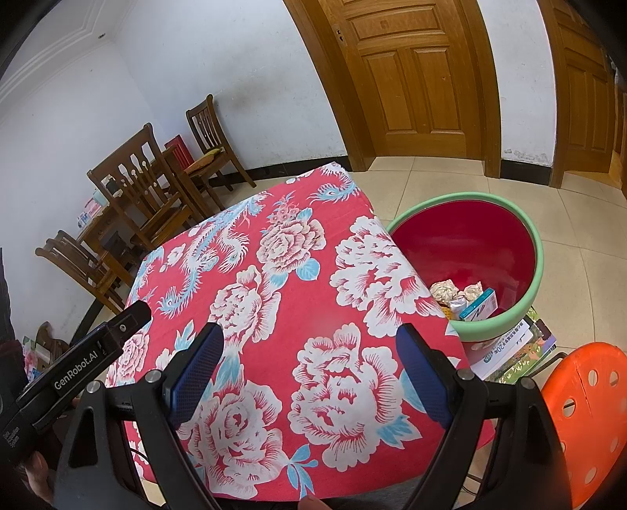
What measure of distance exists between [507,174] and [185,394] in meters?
1.579

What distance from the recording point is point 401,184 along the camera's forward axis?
1.302 metres

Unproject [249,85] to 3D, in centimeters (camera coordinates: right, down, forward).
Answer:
(-43.9, -124.3, 134.8)

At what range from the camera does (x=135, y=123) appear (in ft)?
6.566

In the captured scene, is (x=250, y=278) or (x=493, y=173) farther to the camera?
(x=493, y=173)

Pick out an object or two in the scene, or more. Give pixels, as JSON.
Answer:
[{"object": "orange plastic stool", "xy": [588, 412]}]

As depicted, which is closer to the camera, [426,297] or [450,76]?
[426,297]

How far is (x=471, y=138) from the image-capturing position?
1127 millimetres

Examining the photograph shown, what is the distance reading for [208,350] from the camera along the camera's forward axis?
3.72 inches

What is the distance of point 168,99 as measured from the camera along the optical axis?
167.1 cm

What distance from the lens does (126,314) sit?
5.36 inches

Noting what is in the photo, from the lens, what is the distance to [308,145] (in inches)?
63.15

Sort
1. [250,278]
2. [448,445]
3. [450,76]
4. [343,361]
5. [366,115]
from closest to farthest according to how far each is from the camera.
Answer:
[448,445], [343,361], [250,278], [450,76], [366,115]

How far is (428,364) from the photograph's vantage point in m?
0.077

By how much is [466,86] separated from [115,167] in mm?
1912

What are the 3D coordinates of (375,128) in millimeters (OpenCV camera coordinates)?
(441, -908, 1444)

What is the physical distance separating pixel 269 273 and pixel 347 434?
0.235 metres

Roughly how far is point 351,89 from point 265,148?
0.850 metres
